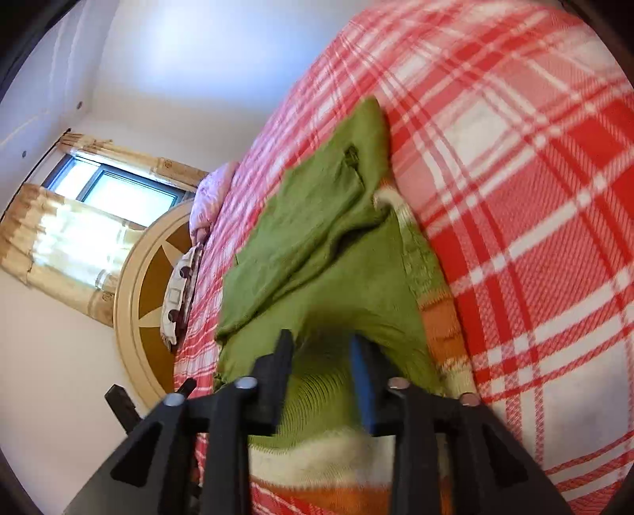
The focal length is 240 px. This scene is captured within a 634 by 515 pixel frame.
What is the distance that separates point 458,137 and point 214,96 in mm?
2442

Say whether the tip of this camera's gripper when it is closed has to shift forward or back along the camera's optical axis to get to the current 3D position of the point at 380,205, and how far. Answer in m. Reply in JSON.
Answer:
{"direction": "forward", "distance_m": 0.028}

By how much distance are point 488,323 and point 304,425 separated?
0.481 feet

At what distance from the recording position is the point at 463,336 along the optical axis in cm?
10.2

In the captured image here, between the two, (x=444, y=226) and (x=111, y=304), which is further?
(x=111, y=304)

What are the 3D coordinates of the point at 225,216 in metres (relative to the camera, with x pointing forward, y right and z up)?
(1.025, -0.427, 0.257)

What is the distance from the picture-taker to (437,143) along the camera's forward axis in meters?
0.146

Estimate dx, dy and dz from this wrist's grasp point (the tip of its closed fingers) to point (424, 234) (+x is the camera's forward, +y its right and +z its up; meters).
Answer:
(0.011, 0.064, 0.060)

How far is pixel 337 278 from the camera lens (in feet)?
0.640

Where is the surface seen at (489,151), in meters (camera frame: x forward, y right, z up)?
(0.107, 0.102, 0.073)

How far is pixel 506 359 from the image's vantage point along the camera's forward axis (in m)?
0.080

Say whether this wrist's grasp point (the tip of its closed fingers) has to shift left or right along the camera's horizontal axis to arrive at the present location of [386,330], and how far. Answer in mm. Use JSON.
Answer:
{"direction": "right", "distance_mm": 39}

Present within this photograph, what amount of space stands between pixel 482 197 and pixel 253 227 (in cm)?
44.2

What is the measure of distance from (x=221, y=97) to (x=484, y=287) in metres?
2.499

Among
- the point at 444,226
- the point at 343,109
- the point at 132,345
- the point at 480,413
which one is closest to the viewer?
the point at 480,413

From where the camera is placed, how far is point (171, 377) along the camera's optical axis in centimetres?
121.4

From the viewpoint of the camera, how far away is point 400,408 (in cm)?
6.5

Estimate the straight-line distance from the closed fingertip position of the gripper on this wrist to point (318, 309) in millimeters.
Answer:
76

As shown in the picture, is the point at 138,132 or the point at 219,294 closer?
the point at 219,294

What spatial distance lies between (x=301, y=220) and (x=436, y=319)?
0.197 meters

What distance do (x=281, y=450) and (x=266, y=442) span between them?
0.035m

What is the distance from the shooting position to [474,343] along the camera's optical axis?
0.314 feet

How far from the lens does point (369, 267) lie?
167 mm

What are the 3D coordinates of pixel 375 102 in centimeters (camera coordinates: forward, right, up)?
(20.8, 5.9, 18.1)

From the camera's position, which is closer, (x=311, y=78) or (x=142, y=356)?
(x=311, y=78)

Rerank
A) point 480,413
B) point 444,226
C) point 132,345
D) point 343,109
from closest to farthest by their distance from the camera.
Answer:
point 480,413
point 444,226
point 343,109
point 132,345

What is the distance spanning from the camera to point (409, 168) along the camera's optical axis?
166mm
